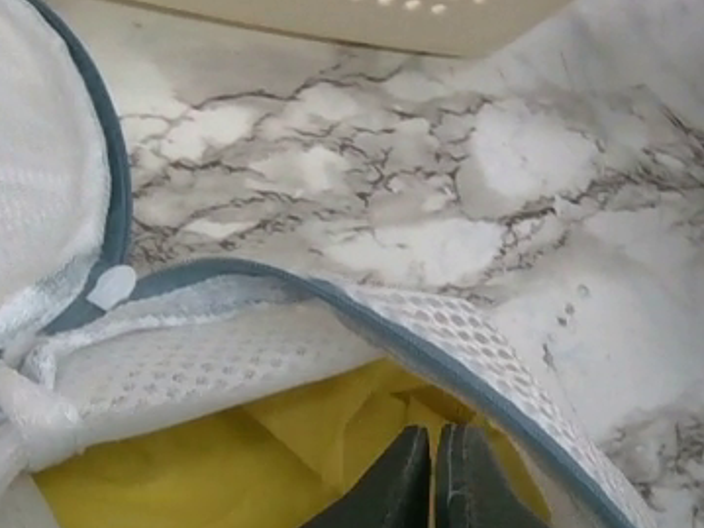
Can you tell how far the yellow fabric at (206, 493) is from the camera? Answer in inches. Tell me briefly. The depth of the yellow fabric at (206, 493) is 8.6 inches.
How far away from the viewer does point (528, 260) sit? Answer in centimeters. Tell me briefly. The camera sees point (528, 260) at a depth of 33.4 centimeters.
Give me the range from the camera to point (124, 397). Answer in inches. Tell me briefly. Point (124, 397) sits 7.0 inches from the camera.
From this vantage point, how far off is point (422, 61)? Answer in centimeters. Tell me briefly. The distance between the lens and point (422, 61) is 33.7 centimeters.
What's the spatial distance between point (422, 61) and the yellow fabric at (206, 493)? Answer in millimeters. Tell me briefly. The 3D distance between point (422, 61) and the yellow fabric at (206, 493) comes to 192 millimeters.
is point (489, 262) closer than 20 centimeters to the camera no
